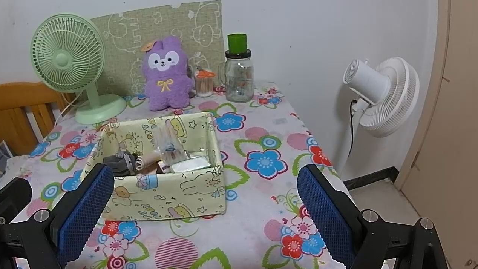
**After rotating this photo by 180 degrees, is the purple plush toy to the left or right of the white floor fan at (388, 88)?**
right

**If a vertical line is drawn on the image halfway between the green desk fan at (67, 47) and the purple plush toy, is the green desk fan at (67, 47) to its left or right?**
left

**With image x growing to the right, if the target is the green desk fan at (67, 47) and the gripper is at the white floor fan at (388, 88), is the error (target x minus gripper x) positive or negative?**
negative

